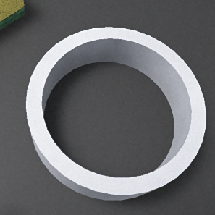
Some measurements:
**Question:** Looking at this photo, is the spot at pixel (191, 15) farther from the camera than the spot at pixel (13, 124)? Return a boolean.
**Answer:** True

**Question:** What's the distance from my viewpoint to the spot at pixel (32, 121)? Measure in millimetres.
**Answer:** ~139 millimeters

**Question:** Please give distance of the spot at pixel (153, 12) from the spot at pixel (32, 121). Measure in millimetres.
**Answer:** ~120 millimeters

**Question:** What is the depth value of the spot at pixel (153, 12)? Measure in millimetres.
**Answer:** ~208 millimeters

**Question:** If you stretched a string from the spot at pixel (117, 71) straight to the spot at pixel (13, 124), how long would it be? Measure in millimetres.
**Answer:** ~70 millimeters

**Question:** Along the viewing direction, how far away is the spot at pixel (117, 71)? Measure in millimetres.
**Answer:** ~185 millimeters

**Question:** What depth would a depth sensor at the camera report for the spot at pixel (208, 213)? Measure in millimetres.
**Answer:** ~160 millimeters

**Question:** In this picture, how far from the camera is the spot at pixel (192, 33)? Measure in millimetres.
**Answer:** ~206 millimeters

